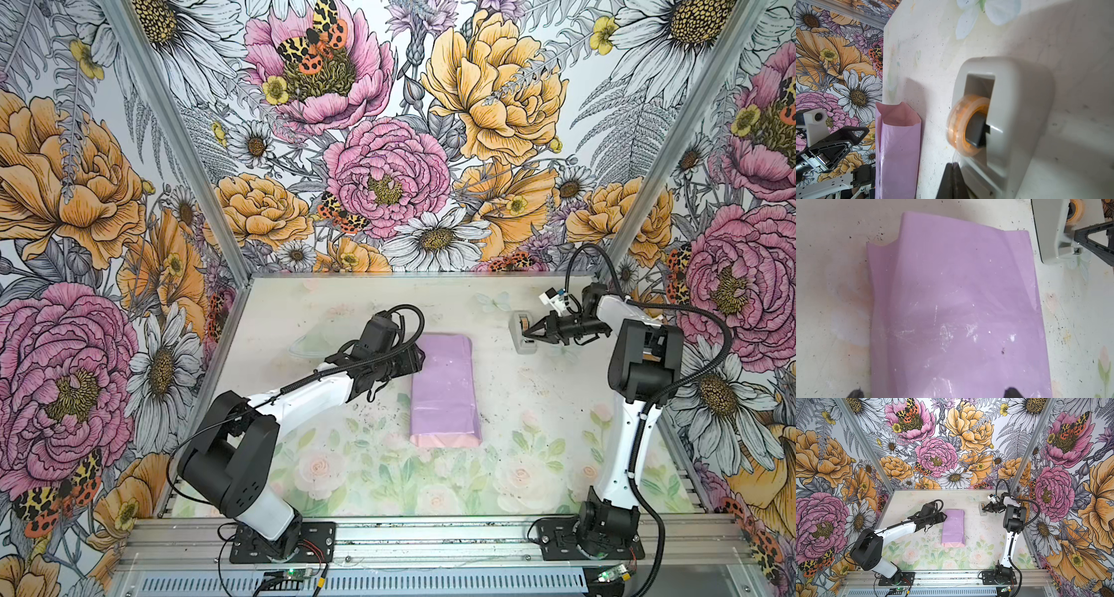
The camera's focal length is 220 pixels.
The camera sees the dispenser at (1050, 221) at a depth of 35.1 centimetres.
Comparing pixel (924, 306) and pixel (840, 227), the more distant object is pixel (840, 227).
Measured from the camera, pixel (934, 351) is 13.9 centimetres away.
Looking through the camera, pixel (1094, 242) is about 34.0 centimetres away.
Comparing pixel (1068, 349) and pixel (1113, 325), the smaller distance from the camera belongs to pixel (1068, 349).
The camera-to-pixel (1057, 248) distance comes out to 35.5 centimetres.
